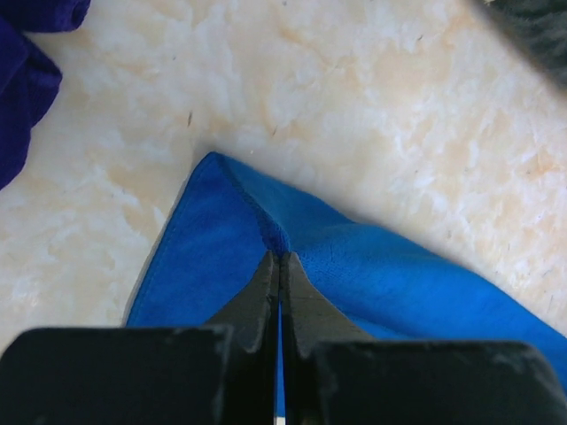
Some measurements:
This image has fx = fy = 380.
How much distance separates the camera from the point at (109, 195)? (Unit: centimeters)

Roughly 21.2 centimeters.

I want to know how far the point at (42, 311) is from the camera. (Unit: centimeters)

Roughly 21.0 centimeters.

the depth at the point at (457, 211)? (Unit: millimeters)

Roughly 358 millimeters.

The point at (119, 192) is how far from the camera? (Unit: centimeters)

Roughly 21.5 centimeters.

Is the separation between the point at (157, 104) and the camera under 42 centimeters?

Yes.

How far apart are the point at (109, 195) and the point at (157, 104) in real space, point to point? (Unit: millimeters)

Roughly 57 millimeters.

